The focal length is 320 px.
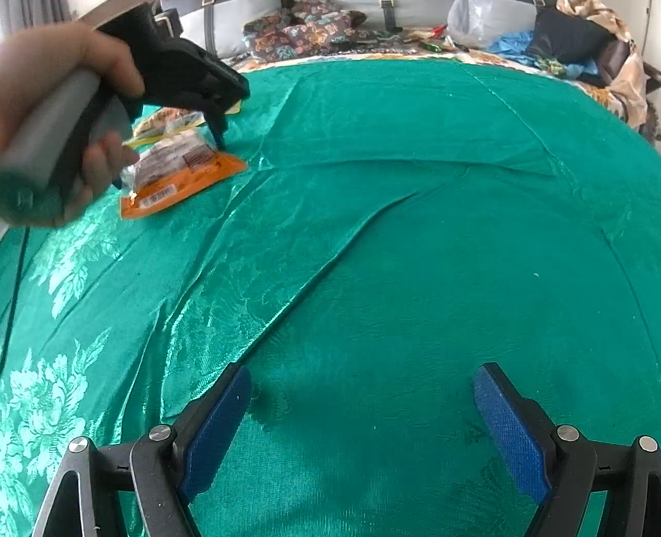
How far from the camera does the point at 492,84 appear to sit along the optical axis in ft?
1.073

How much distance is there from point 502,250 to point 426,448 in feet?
0.346

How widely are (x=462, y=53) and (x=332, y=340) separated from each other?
3.289ft

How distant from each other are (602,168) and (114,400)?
383 millimetres

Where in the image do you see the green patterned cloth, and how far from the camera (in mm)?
(413, 249), 153 mm

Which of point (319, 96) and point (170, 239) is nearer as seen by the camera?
point (170, 239)

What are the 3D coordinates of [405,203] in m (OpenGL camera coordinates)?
(0.043, 0.038, -0.176)

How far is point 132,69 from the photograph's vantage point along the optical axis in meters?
0.112

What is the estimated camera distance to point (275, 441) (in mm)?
102

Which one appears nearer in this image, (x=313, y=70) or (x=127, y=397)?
(x=127, y=397)

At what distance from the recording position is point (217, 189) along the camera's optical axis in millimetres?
211

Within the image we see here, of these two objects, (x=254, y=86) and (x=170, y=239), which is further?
(x=254, y=86)

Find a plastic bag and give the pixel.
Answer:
(470,2)

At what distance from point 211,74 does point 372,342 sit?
0.566ft

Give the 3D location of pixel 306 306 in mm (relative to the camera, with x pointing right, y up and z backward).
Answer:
(-11, -17, -139)

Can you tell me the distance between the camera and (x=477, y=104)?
276 mm

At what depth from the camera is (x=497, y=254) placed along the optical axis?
0.475 ft

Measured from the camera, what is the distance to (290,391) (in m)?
0.115

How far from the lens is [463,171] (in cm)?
19.3

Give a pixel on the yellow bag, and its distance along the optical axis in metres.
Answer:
[166,121], 0.299 metres

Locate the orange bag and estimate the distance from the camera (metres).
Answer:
(182, 175), 0.225 metres
